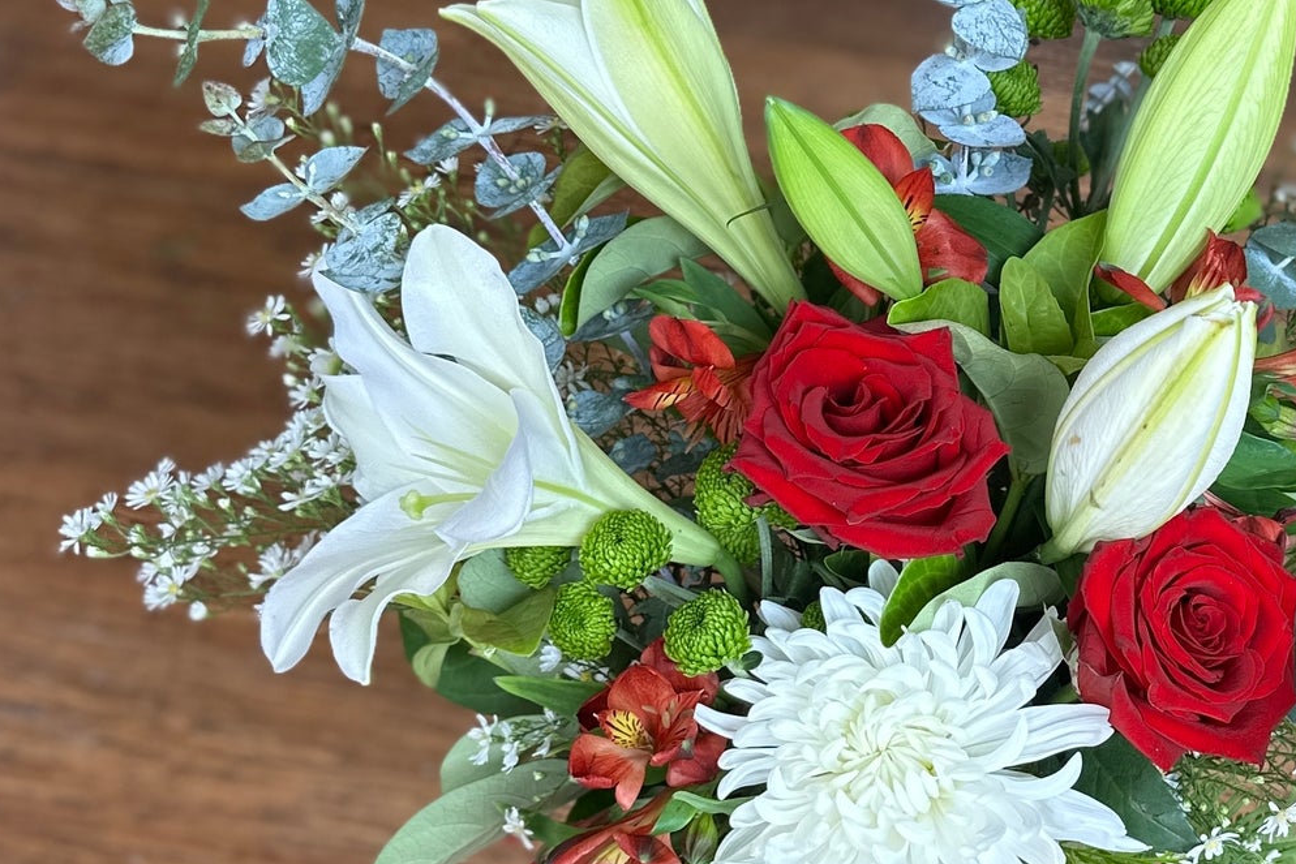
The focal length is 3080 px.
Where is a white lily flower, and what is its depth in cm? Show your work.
Location: (445, 452)
Endpoints: (344, 669), (511, 286)
Apparent span = sqrt((511 - 344)^2 + (669 - 286)^2) = 418 px
Physical span: about 11.3 cm
Depth = focal length * physical span / apparent span = 3080 * 11.3 / 418 = 83.3 cm
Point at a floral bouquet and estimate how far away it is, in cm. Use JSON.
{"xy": [906, 515], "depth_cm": 81.7}
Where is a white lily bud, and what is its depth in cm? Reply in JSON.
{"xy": [638, 76], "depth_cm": 85.3}
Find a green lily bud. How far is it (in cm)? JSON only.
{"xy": [1205, 123], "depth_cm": 85.2}
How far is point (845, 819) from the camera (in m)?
0.828
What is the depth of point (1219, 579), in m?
0.827
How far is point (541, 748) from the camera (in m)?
0.943
